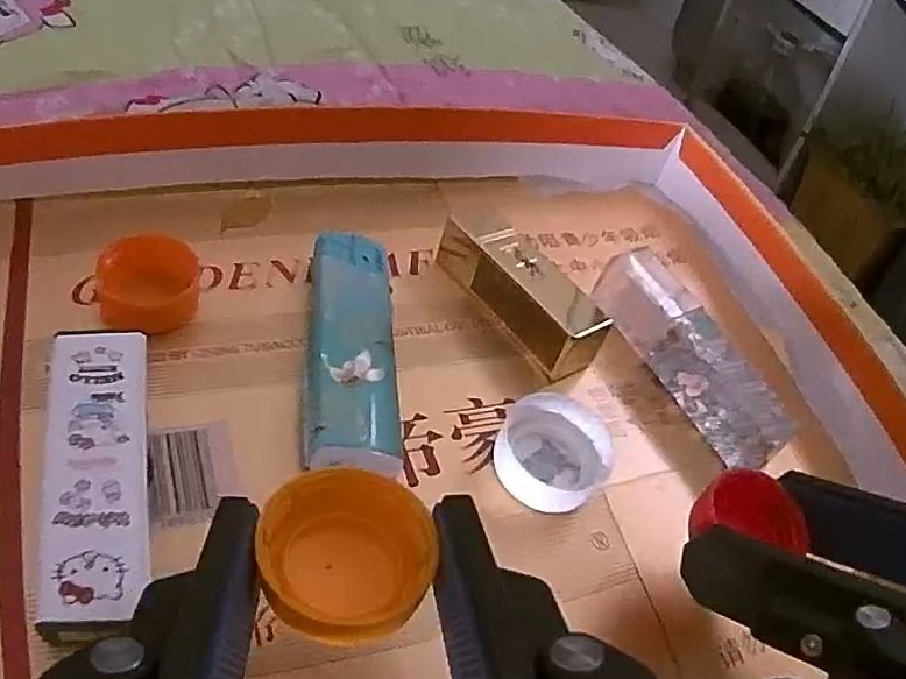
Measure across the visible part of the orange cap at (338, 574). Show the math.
True size ≈ 3.0 cm
Edges: (322, 641), (365, 470)
Size in the image = sqrt((365 - 322)^2 + (641 - 470)^2) = 176 px
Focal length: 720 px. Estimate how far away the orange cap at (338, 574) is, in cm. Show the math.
Depth = focal length * true size / size in the image = 720 * 3.0 / 176 = 12.3 cm
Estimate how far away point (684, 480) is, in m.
0.185
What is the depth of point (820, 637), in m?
0.100
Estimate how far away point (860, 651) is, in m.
0.088
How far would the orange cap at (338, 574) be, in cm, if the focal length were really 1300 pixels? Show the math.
Depth = focal length * true size / size in the image = 1300 * 3.0 / 176 = 22.2 cm
